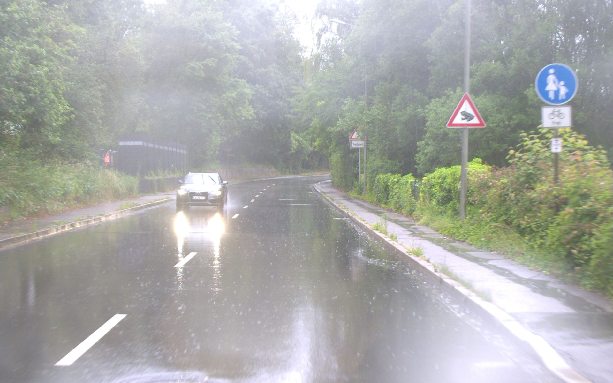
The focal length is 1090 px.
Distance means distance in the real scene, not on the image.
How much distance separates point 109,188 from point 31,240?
65.7 ft

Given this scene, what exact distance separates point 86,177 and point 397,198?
12.0 meters

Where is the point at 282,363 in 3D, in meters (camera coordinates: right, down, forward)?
(-0.18, 1.41, 8.82)

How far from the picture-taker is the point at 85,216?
32.5 m

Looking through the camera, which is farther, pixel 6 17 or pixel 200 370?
pixel 6 17

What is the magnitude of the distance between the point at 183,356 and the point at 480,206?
16332 millimetres

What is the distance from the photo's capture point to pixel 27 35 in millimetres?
28823

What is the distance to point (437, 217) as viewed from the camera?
2866 cm

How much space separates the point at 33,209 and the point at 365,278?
25.6 meters

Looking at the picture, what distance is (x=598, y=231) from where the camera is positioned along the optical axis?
1335cm

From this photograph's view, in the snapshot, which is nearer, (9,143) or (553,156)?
(553,156)

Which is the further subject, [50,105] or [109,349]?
[50,105]

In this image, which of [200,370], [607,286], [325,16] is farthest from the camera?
[325,16]

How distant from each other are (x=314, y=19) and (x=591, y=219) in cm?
5438

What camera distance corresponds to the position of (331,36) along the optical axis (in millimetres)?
69785

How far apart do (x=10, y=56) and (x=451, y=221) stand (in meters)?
12.1

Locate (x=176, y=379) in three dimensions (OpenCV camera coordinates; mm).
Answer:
(-962, 1428, 8211)

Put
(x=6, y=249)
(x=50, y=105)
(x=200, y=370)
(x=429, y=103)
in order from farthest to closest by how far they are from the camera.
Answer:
(x=429, y=103) → (x=50, y=105) → (x=6, y=249) → (x=200, y=370)

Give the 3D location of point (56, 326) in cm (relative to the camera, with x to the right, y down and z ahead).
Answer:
(-670, 371, 2953)

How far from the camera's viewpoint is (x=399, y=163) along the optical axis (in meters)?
47.7

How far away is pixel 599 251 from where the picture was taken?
44.4ft

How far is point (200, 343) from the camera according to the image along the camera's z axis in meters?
9.86

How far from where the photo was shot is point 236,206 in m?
45.3
